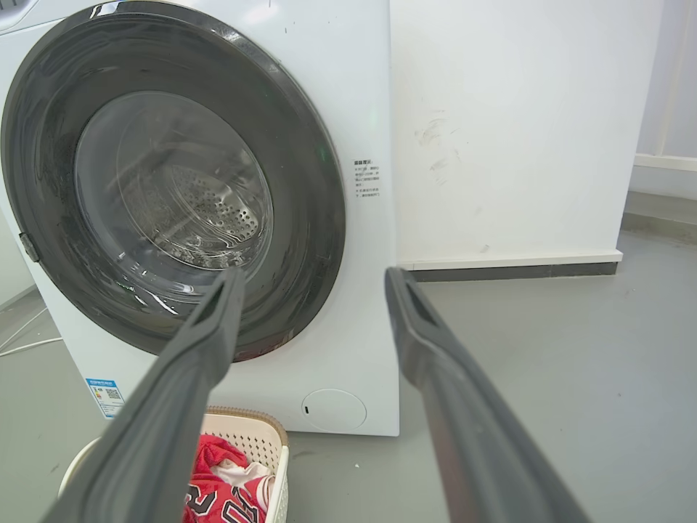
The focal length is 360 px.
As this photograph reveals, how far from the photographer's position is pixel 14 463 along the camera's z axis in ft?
2.124

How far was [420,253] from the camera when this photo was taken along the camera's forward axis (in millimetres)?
1140

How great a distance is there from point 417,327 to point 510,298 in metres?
1.084

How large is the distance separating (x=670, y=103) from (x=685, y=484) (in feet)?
4.006

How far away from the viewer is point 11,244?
1.131 m

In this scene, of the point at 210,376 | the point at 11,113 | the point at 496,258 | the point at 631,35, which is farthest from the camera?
the point at 496,258

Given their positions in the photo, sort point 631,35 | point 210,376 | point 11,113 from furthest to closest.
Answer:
point 631,35, point 11,113, point 210,376

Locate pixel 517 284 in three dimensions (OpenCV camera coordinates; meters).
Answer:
(0.501, 0.068, 1.135)

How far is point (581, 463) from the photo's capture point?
0.625 meters

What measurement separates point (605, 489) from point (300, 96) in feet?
2.375

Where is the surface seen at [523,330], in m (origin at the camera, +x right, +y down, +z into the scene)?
(0.431, 0.170, 0.941)

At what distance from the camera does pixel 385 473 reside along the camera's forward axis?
0.625 m

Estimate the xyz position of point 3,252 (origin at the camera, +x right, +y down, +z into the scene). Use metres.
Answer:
(-1.213, -0.031, 1.104)

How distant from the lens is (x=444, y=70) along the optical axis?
35.85 inches

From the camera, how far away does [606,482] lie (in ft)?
1.944

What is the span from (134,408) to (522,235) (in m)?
1.169

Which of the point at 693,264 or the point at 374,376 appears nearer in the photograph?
the point at 374,376

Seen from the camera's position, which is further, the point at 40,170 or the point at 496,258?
the point at 496,258

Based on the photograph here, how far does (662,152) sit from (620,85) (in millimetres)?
603

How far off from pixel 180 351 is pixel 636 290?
1277 mm

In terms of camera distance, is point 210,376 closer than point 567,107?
Yes

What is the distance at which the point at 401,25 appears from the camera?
0.850 meters

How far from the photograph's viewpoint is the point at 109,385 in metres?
0.653
